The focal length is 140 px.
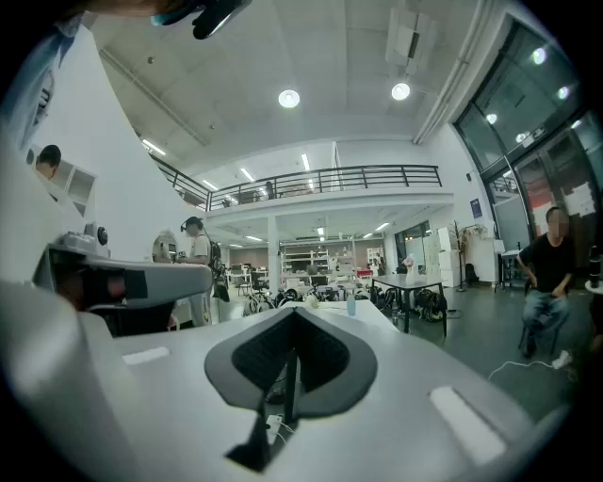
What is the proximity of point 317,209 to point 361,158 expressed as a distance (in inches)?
87.67

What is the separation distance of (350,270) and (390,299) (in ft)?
3.650

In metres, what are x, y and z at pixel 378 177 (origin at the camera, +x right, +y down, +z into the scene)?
(2.194, -1.674, 3.473)

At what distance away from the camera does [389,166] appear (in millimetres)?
3396

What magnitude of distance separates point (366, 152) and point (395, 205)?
190.6cm

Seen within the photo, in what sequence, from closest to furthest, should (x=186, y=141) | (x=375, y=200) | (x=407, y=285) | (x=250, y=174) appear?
(x=407, y=285) < (x=375, y=200) < (x=186, y=141) < (x=250, y=174)

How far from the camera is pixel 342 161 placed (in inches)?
153.48

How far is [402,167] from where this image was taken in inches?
131.10

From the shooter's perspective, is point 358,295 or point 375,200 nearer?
point 358,295

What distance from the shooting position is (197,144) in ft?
13.570

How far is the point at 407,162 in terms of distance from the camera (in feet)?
11.202

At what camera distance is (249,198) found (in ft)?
13.674

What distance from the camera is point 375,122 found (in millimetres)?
3485

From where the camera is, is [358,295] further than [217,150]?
No

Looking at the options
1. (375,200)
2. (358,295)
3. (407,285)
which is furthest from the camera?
(375,200)

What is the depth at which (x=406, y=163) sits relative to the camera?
3421 millimetres

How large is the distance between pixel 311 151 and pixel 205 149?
13.555ft

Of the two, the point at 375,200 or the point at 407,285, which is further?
the point at 375,200

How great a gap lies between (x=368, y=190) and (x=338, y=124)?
97.28 inches

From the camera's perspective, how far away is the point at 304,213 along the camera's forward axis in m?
3.610

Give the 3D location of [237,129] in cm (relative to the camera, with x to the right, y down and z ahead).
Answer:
(-207.4, -368.5, 392.5)

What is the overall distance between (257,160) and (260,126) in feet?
5.998

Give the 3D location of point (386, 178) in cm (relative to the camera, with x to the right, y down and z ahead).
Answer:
(244.6, -165.9, 343.5)
